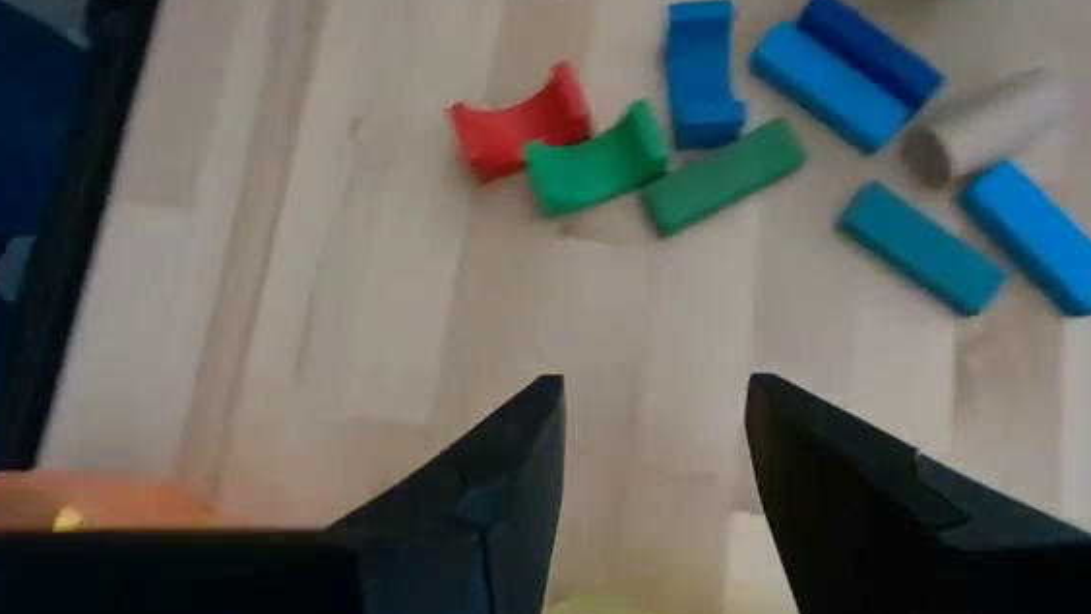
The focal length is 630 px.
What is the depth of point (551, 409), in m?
0.09
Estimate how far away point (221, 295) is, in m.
0.31
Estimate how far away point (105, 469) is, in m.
0.30
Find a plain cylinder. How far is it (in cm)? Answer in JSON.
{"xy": [993, 119], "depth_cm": 27.6}
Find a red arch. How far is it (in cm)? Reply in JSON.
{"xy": [520, 122], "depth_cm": 29.9}
